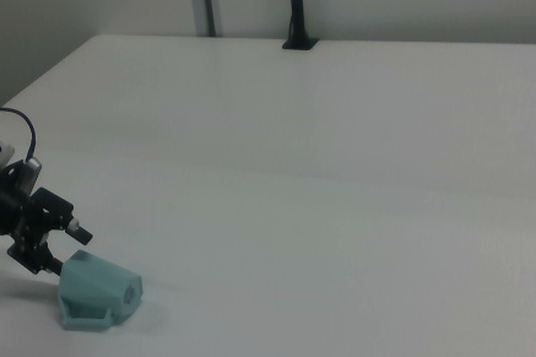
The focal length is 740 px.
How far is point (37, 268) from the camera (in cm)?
115.2
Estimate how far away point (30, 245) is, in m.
1.120
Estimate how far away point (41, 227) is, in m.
1.086
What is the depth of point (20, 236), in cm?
111.0
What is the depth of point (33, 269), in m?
1.152
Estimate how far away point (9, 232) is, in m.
1.131
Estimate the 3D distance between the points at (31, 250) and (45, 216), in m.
0.061
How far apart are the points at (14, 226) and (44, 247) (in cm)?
6.0
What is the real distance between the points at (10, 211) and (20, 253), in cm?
9.3
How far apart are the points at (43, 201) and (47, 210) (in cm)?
1.3
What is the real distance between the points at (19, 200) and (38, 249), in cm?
8.8
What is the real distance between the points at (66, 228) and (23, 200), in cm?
7.8
